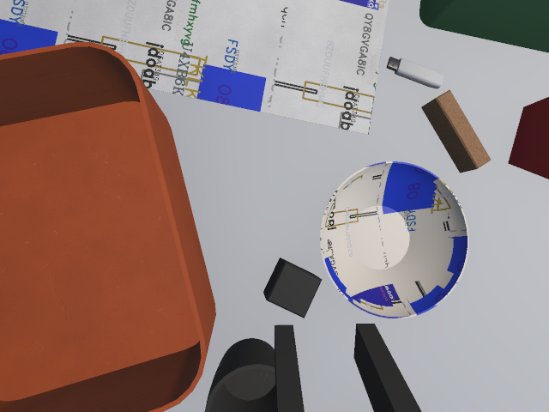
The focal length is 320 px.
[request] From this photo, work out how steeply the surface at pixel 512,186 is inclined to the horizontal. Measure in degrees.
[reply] 0°
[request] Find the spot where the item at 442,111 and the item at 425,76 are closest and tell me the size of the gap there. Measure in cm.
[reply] 0.7 centimeters
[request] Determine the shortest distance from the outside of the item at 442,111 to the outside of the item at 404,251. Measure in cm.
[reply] 2.9 centimeters
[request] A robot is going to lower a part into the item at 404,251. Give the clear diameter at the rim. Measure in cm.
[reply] 9.0 centimeters
